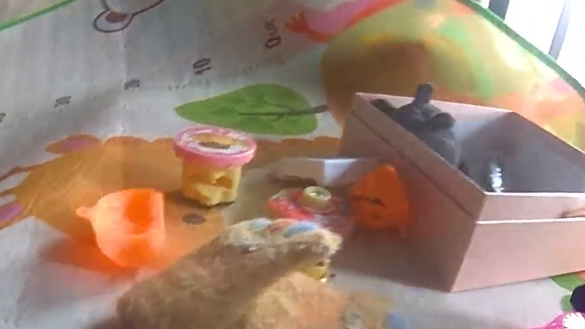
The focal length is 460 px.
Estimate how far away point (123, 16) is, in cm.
57.4
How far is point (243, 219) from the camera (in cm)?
29.4
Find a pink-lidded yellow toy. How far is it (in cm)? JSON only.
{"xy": [211, 170], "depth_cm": 27.8}
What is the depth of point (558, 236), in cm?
28.8
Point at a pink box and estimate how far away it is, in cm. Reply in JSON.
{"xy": [510, 220], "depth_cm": 25.9}
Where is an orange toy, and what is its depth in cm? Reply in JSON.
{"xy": [380, 198], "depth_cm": 28.7}
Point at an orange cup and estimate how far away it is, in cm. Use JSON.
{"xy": [128, 225], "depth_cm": 21.7}
